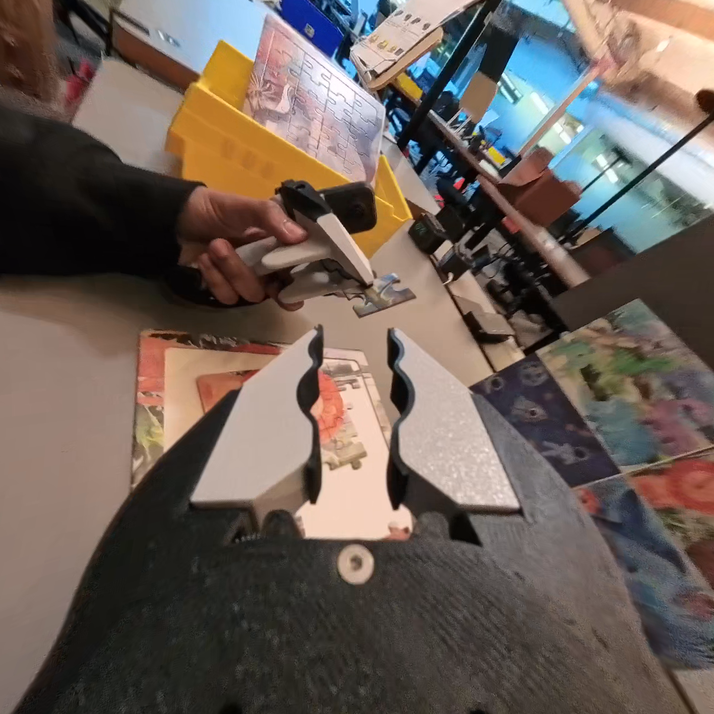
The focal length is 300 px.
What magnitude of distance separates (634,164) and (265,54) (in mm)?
6120

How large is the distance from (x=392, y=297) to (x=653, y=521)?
339mm

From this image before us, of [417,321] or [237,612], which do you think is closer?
[237,612]

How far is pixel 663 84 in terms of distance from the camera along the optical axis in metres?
4.296

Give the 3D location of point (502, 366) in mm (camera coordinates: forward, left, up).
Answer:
(560, -272, -17)

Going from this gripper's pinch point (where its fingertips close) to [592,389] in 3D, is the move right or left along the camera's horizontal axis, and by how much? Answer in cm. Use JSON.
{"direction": "right", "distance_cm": 26.1}

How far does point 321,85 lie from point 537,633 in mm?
635

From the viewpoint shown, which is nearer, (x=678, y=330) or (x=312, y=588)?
(x=312, y=588)

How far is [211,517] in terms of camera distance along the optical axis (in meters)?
0.060

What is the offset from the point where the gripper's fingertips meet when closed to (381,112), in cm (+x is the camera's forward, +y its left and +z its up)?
(38.6, -4.4, 42.4)

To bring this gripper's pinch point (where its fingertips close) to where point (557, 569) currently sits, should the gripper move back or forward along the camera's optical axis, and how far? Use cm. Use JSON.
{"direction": "back", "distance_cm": 10.0}

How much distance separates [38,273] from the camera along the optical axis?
20.6 centimetres

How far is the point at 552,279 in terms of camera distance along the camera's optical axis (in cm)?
169.0

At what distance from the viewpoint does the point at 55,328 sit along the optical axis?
0.647 feet

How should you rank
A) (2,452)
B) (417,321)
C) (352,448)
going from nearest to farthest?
(2,452) < (352,448) < (417,321)

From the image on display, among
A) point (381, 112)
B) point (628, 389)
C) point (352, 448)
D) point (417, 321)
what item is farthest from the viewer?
point (381, 112)

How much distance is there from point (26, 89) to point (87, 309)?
186.5cm

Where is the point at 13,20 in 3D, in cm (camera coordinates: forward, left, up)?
(106.4, 122.0, 119.5)

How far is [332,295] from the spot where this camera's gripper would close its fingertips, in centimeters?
24.4

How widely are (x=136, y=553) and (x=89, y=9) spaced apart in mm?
2682

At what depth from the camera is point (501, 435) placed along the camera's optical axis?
7.9 cm

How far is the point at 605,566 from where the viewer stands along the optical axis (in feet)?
0.175

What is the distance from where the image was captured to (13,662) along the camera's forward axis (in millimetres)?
123

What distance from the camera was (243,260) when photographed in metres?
0.234

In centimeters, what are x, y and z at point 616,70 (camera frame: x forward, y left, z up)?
(480.0, -415.0, 459.7)

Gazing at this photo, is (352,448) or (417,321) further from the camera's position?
(417,321)

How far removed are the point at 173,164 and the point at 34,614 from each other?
42.0cm
